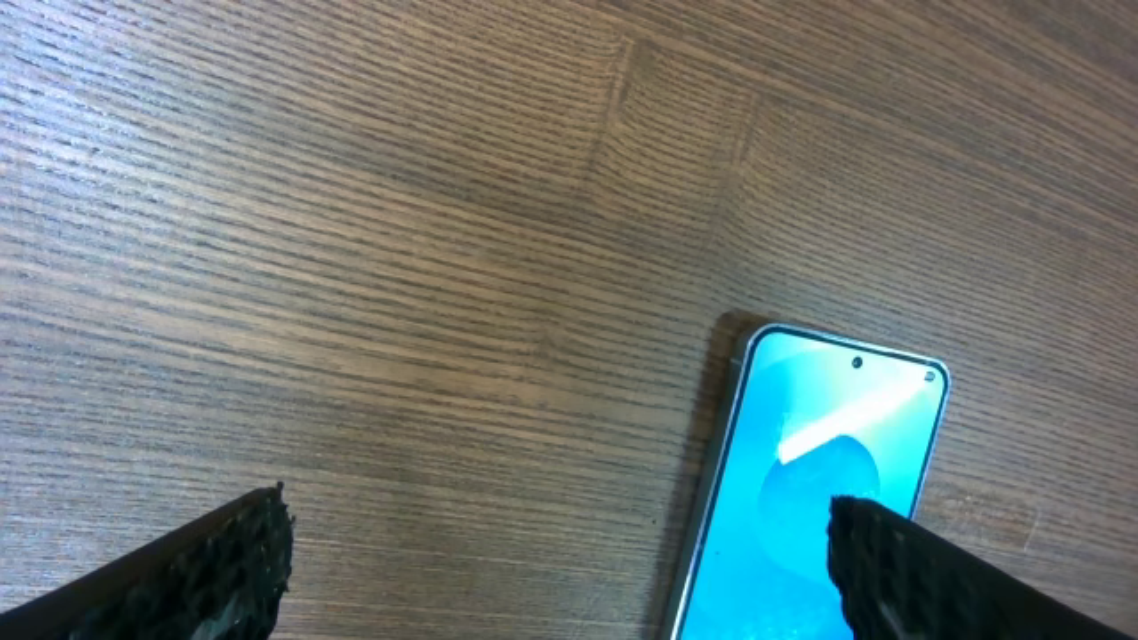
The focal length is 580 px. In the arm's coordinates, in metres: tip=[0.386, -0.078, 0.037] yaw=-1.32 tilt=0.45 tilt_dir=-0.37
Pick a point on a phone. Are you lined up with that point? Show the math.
Phone: at (831, 411)
Going straight down, the gripper lands at: (510, 438)
Offset right in the picture ≈ 0.088 m
Offset up in the picture ≈ 0.003 m
Picture right, in the arm's axes = (cos(yaw), sin(yaw)) = (cos(-1.32), sin(-1.32)) = (0.248, -0.969)
Picture up, in the arm's axes = (-sin(yaw), cos(yaw)) = (0.969, 0.248)
Move = offset right * picture right + offset up * picture up = 0.088 * (0.248, -0.969) + 0.003 * (0.969, 0.248) = (0.025, -0.085) m
Target = tip + move = (0.386, -0.078) + (0.025, -0.085) = (0.411, -0.163) m
Distance to move = sqrt(0.025^2 + (-0.085)^2) = 0.089 m
Lined up (within 0.02 m)? 0.089 >= 0.02, so no
